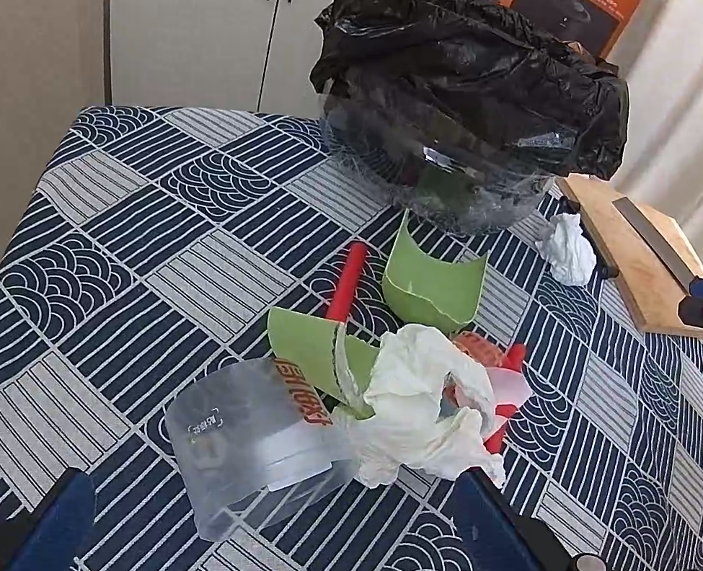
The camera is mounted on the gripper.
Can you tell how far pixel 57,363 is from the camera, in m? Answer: I'd estimate 0.214 m.
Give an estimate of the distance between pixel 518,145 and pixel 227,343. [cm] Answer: 24.1 cm or so.
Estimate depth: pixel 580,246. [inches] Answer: I'd say 15.0 in.
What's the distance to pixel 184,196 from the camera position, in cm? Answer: I'd say 32.8 cm.
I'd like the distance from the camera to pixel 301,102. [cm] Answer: Maybe 143.7 cm.
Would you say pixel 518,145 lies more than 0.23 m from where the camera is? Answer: yes
